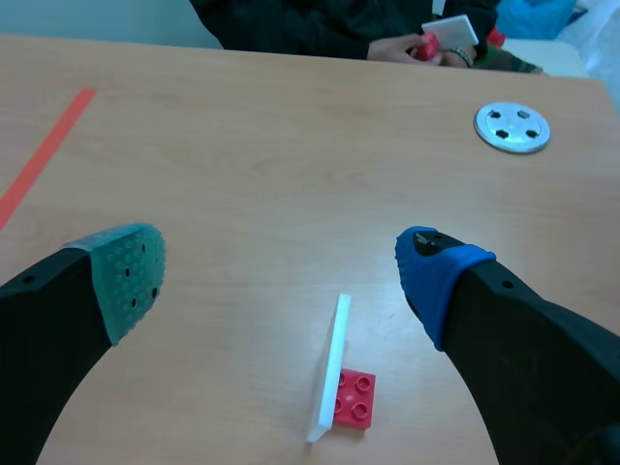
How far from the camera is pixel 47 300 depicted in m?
0.08

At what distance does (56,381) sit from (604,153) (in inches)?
18.64

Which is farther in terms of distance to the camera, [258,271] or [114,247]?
[258,271]

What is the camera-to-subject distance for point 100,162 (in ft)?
1.22

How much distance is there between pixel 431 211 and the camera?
13.43 inches

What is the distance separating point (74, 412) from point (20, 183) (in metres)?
0.23

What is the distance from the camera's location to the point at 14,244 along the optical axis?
32.0cm

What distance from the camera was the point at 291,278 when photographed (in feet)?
1.00

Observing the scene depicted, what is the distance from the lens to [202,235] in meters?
0.33

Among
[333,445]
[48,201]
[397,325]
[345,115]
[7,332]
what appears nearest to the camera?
[7,332]

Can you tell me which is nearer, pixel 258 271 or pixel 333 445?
pixel 333 445

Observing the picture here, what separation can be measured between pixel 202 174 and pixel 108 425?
218mm

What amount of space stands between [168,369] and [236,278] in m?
0.08

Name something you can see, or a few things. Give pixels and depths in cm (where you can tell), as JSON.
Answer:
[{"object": "metal disc", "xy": [512, 127], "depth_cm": 39.0}, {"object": "white card", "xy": [448, 33]}]

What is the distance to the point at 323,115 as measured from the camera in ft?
1.34

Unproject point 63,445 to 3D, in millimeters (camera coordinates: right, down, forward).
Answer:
(-162, 138, 240)

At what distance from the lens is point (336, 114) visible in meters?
0.41

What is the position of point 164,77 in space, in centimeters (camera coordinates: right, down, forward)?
(-17.9, -18.0, 44.2)
